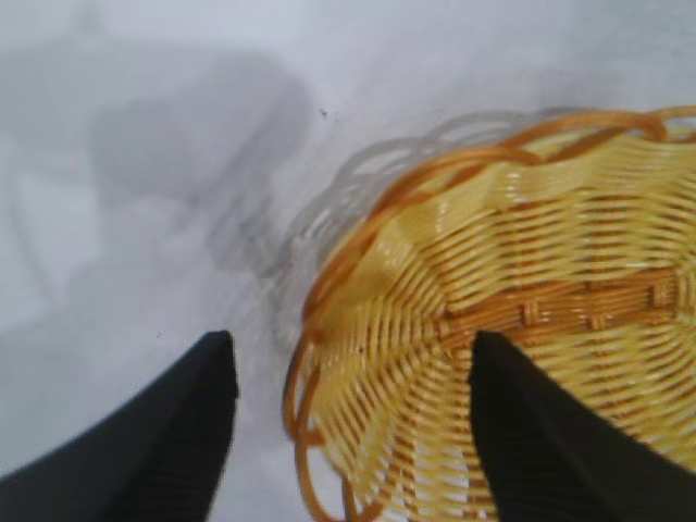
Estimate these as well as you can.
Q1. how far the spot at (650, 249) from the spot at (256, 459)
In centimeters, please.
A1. Looks like 14.1 centimeters.

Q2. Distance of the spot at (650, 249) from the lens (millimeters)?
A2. Looks like 168 millimeters.

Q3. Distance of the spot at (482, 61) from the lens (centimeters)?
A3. Close to 17.2 centimeters.

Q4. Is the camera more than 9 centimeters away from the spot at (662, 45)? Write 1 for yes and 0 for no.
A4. 1

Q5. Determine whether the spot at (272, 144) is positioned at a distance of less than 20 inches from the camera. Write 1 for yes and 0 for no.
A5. 1

